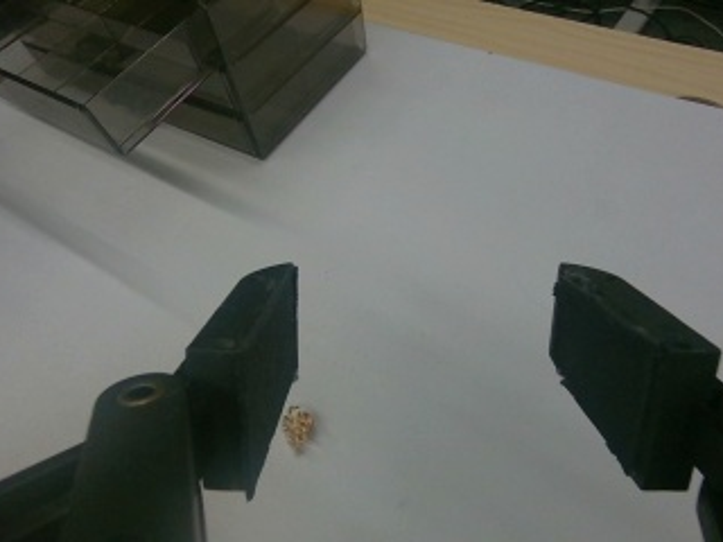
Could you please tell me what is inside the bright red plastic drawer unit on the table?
The plastic drawer unit is actually a transparent smoky grey-brown, not bright red, and its open drawer looks empty.

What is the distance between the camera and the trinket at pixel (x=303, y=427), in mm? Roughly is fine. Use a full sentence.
The estimated depth of the trinket at pixel (x=303, y=427) from the camera is 221 mm.

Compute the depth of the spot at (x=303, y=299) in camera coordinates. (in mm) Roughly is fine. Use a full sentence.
The spot at (x=303, y=299) lies at roughly 264 mm from the camera.

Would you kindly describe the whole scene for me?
Two dark gripper fingers reach over a white tabletop, with a small gold-coloured object lying near the left finger. A smoky transparent plastic drawer unit with an open drawer stands at the upper left. A light wooden edge runs along the top, with some cables visible beyond it.

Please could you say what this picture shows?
It shows an open robot gripper above a white surface with a small gold-coloured object and a smoky transparent drawer unit.

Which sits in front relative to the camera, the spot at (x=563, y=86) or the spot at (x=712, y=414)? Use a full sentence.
Of the spot at (x=563, y=86) and the spot at (x=712, y=414), the shallower in depth is the spot at (x=712, y=414).

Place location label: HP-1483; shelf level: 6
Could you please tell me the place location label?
It is HP-1483.

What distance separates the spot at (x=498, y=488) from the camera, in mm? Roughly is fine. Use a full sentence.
Along the camera's viewing axis, the spot at (x=498, y=488) is 199 mm out.

